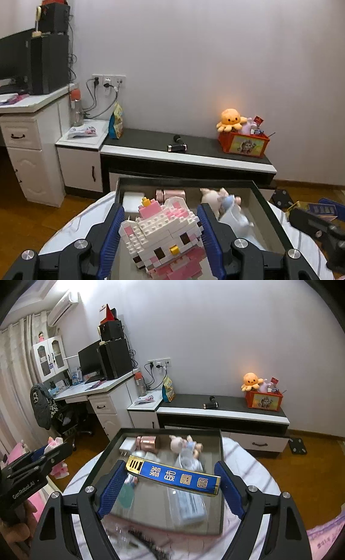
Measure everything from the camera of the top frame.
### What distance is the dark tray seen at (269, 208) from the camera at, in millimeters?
Maybe 304 mm.

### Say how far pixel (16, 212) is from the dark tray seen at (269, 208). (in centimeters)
Best guess: 145.5 cm.

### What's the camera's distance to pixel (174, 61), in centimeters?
Estimated at 120.0 cm.

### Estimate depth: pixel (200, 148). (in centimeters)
Roughly 126.8 cm from the viewpoint.

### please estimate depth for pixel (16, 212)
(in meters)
Roughly 0.898 m.

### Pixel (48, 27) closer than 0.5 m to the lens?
nope

